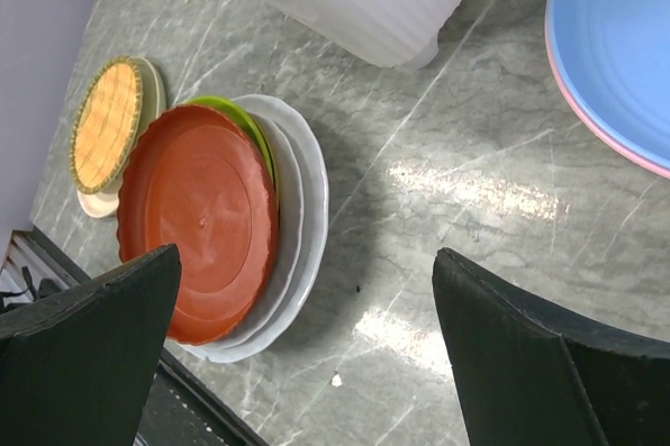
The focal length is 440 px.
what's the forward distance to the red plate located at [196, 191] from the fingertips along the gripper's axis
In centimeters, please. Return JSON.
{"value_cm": 14.2}
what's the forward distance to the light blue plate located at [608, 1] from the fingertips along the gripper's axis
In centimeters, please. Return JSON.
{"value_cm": 14.3}
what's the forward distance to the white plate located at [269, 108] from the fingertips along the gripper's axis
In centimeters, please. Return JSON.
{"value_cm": 18.8}
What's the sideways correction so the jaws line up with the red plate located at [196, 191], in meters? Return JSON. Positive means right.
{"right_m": -0.091}
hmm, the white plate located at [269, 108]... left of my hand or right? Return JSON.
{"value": "left"}
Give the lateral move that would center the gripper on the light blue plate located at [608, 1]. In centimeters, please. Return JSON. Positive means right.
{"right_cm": 15.4}
